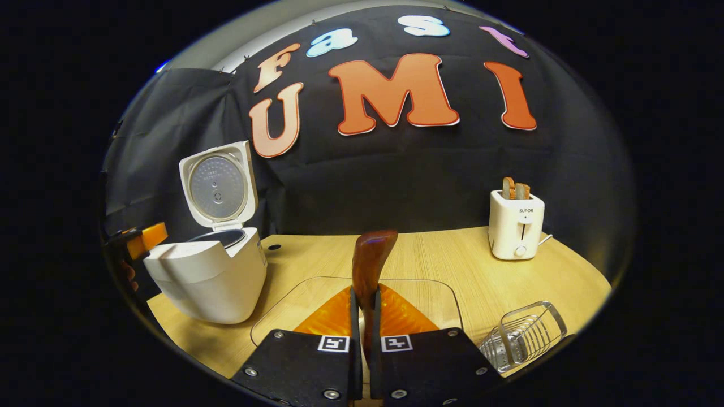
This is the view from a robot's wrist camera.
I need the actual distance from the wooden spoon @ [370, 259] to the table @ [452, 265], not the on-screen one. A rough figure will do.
0.44 m
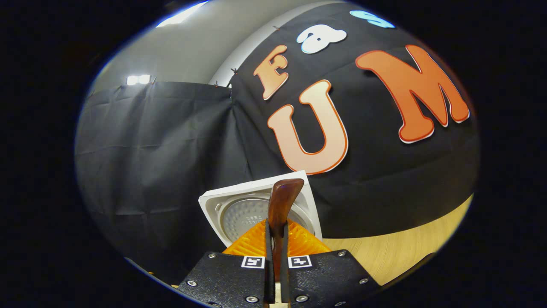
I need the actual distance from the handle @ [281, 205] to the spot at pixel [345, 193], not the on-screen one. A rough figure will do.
0.30 m
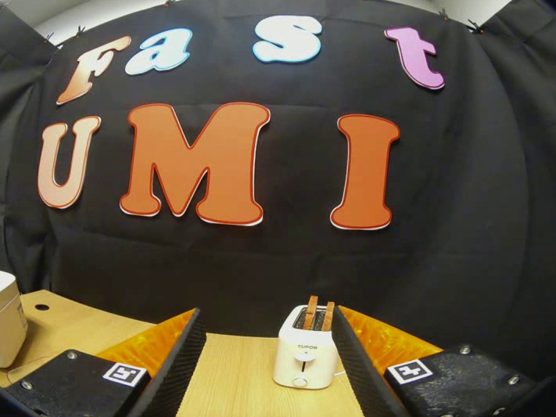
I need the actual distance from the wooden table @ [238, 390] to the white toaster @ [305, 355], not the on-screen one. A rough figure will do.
0.20 m
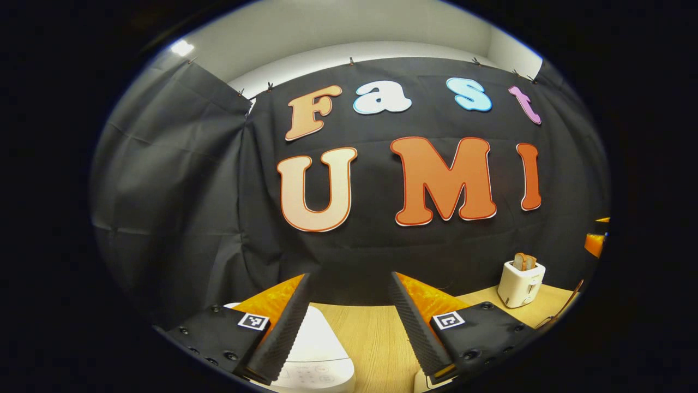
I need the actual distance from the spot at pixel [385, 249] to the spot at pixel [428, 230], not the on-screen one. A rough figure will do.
0.16 m
